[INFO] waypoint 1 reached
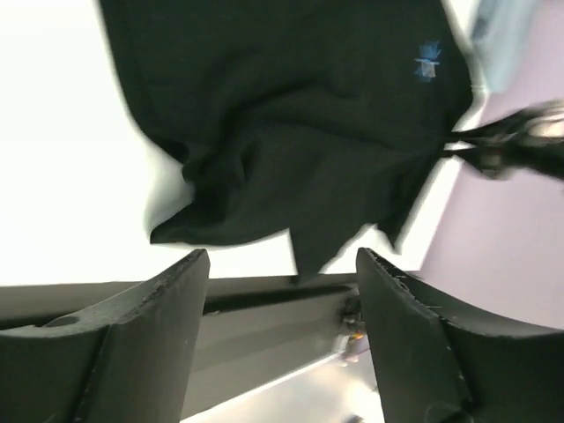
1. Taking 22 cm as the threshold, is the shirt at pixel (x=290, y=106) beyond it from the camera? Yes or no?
yes
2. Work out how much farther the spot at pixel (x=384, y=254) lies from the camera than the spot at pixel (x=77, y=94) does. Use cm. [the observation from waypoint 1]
roughly 40 cm
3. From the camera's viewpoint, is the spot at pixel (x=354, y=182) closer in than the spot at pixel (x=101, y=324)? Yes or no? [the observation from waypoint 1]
no
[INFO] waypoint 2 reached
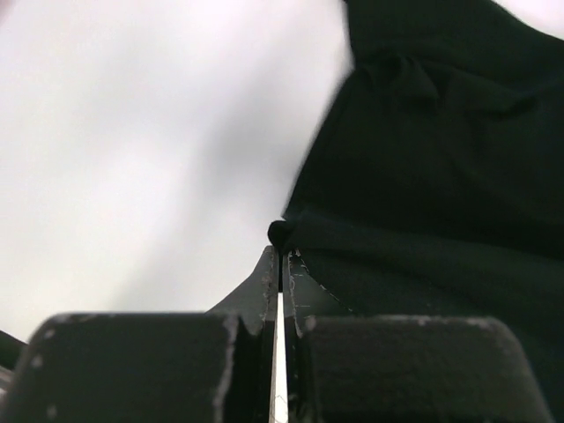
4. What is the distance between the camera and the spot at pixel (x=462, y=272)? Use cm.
roughly 29 cm
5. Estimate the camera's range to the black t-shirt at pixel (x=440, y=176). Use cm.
roughly 28 cm
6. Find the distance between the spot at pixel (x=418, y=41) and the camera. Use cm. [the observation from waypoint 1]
roughly 41 cm
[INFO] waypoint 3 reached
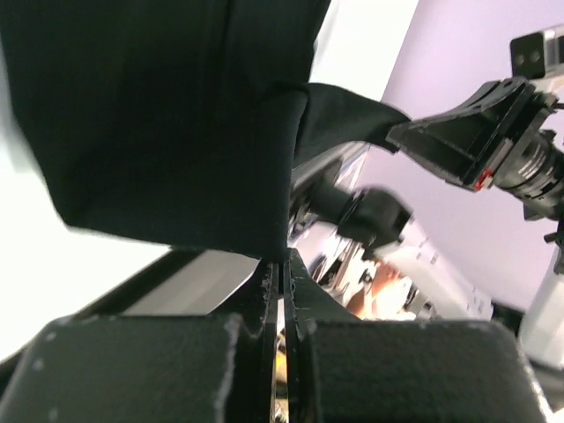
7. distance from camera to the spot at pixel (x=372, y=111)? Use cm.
roughly 27 cm
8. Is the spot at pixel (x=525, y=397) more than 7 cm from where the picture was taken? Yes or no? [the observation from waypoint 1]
no
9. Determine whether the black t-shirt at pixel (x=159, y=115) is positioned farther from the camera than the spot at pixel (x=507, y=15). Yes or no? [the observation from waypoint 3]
no
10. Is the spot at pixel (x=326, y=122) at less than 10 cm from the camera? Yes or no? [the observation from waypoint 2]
no
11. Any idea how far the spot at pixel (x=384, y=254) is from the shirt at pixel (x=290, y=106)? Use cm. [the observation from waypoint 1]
roughly 38 cm
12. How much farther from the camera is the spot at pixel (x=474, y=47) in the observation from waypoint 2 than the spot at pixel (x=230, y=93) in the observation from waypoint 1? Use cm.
4 cm
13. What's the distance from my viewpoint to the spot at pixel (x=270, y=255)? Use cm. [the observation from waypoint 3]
roughly 13 cm
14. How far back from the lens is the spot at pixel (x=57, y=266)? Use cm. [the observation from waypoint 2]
roughly 26 cm
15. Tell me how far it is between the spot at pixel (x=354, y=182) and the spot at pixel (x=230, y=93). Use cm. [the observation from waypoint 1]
roughly 21 cm
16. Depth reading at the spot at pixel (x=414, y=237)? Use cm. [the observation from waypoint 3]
roughly 52 cm
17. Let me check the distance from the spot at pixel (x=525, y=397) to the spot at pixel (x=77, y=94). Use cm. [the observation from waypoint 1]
roughly 22 cm
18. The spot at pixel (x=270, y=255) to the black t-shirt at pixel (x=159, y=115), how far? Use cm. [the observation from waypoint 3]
roughly 13 cm
